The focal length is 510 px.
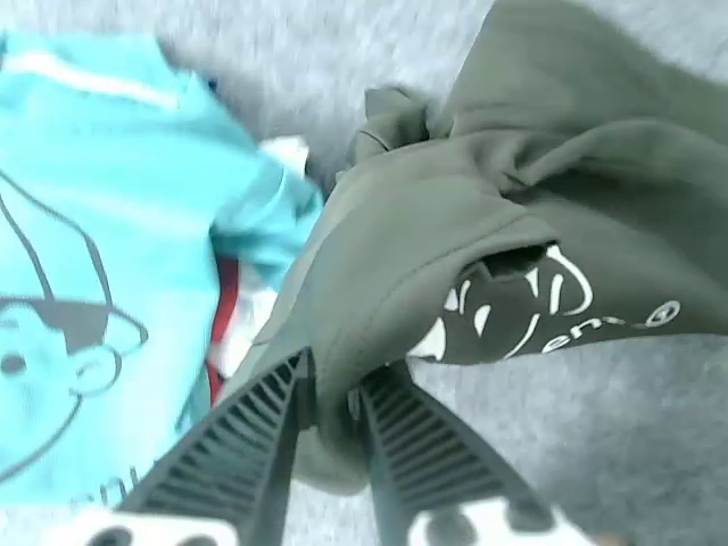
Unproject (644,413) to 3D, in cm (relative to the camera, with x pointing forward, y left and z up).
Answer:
(24.4, -13.3, -6.6)

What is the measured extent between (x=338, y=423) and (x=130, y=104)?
213mm

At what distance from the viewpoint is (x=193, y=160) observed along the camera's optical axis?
205 millimetres

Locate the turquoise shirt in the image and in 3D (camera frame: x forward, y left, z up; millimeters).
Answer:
[104,228], at (194, 97, 17)

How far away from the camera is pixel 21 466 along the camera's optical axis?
0.215 meters

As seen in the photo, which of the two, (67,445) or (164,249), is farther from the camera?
(67,445)

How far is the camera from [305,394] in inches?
4.52

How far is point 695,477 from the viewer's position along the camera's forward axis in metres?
0.236

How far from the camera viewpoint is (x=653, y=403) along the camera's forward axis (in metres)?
0.243

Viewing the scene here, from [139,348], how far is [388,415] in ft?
0.526

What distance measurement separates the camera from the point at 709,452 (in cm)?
23.6

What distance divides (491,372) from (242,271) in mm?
138

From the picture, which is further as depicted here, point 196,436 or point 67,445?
point 67,445

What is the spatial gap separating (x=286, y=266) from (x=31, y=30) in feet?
0.898

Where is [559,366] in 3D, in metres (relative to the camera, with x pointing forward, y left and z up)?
(0.254, -0.097, -0.046)

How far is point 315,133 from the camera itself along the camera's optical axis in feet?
0.963

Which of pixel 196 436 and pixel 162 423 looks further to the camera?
pixel 162 423

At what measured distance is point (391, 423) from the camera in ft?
0.335

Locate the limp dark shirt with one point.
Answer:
(512, 228)
